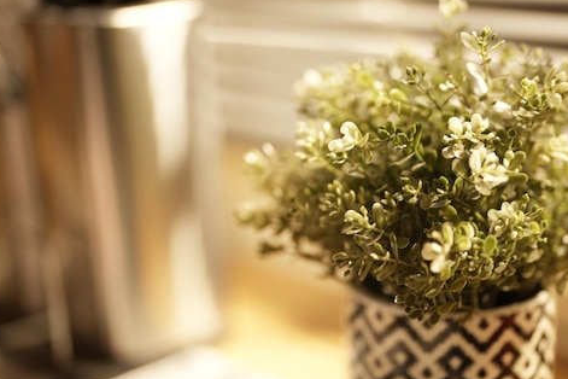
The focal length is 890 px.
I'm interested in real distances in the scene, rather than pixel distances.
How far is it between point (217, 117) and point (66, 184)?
37 cm

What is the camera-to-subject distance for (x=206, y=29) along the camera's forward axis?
86cm

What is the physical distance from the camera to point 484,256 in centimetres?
50

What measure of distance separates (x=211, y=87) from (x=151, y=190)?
0.28 meters

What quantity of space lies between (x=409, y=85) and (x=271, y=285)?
521mm

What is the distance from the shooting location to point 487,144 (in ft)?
1.74

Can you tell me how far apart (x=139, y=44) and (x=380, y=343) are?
0.34 m

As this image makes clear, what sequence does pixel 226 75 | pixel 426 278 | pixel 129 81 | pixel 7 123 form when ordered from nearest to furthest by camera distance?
pixel 426 278
pixel 129 81
pixel 7 123
pixel 226 75

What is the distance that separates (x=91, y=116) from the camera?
78cm

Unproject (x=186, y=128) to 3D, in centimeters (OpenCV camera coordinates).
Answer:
(-9, -6, 82)

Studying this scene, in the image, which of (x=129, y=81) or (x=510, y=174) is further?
(x=129, y=81)

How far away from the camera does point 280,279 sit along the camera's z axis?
1.05 metres

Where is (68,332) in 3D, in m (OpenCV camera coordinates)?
(-0.20, 0.13, 0.84)

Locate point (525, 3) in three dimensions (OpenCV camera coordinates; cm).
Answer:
(22, -17, 80)

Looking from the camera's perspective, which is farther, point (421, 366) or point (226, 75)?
point (226, 75)

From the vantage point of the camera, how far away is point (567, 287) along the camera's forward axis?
0.63 m

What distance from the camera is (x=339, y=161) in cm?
53

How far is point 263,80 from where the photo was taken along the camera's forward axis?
3.61 ft

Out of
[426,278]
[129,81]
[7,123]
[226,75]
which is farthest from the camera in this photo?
[226,75]

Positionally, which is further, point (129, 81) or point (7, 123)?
point (7, 123)

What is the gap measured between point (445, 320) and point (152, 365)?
0.36 meters

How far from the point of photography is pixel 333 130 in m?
0.60

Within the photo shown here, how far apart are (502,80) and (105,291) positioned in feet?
1.37
